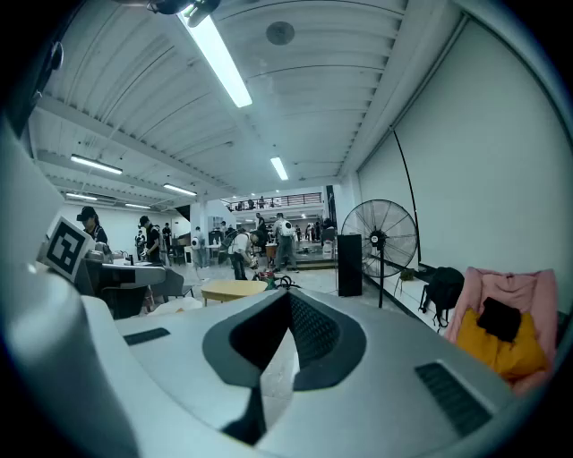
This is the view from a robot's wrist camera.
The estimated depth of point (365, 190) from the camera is 117.0 in.
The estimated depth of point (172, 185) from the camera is 125.7 in.
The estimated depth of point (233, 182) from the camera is 171.3 in.
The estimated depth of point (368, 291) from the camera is 86.6 in.
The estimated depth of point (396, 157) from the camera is 64.3 in.
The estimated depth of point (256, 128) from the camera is 79.5 in.
